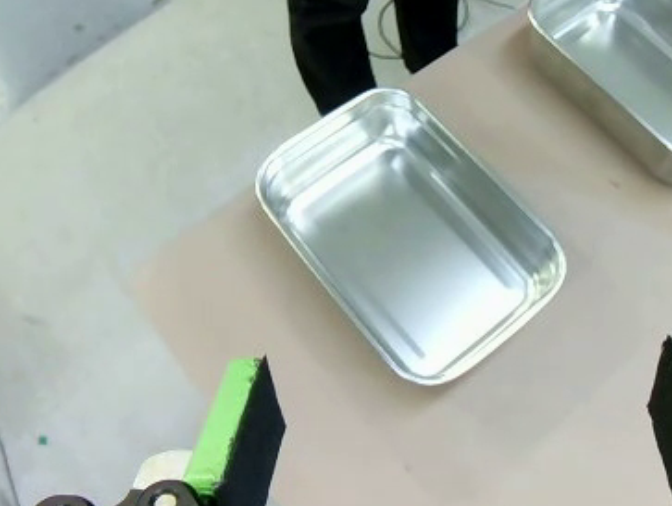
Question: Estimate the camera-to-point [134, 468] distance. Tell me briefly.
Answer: Seen from the camera, point [134, 468] lies at a depth of 129.0 cm.

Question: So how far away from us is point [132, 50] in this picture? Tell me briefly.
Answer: Point [132, 50] is at a depth of 170.1 cm.

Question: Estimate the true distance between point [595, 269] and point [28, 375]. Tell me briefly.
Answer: A straight line from point [595, 269] to point [28, 375] would be 131.7 cm long.

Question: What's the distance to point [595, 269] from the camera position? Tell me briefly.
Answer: The z-distance from the camera to point [595, 269] is 44.0 cm.

